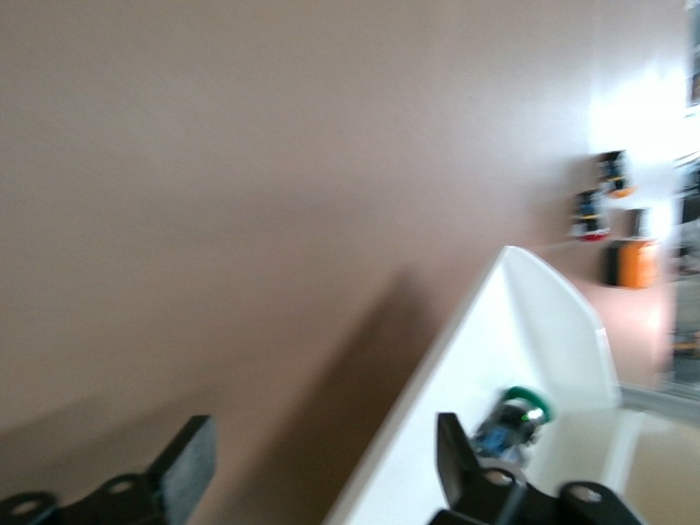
Need depth of the drawer at x=547, y=328 from the camera. Answer in centimeters.
38.5 cm.
What distance separates pixel x=251, y=214 from the camera in centimeters?
It's about 26.3 cm away.
Check whether the distance from the camera to pixel x=323, y=289 exceeds 63 cm.
no
Figure out whether pixel x=257, y=194 or the button at x=514, y=421 is nearer the camera.
Pixel x=257, y=194, it seems.
I need to know: is pixel x=469, y=375 over 60 cm from the camera?
no
